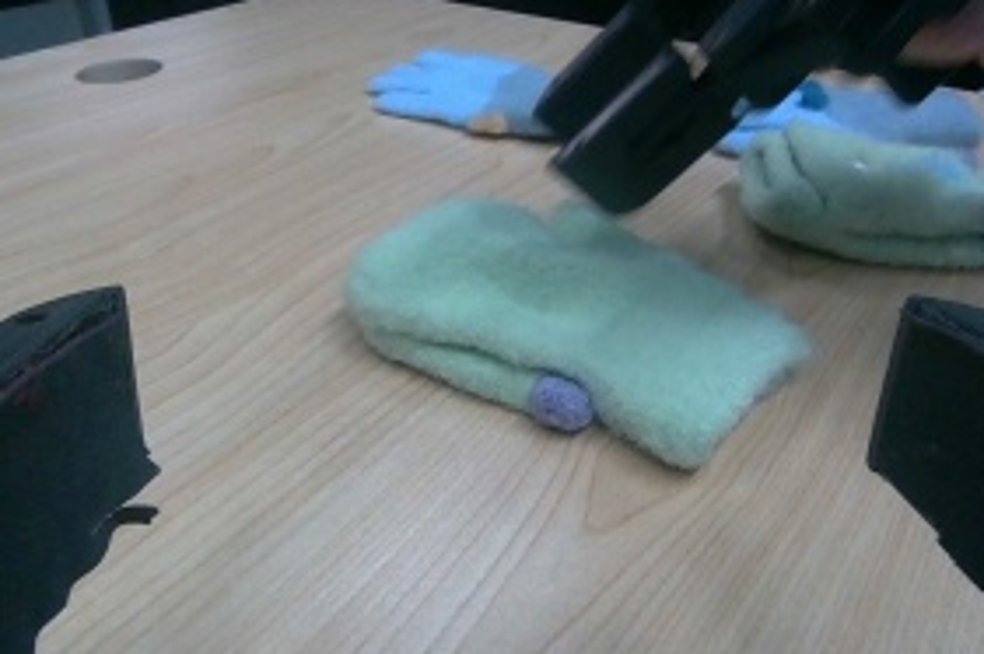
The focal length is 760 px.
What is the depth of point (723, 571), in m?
0.154
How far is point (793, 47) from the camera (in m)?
0.154
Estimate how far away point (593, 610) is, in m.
0.147
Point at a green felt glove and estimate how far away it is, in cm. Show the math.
Location: (544, 313)
Edge pixels: (384, 238), (757, 397)
Size in the image = √((757 − 384)² + (397 − 238)²) = 405 px
Real size ≈ 10.5 cm
Distance from the camera = focal length × real size / size in the image = 760 × 10.5 / 405 = 19.7 cm
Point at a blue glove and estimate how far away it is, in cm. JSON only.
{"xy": [474, 92], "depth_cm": 37.3}
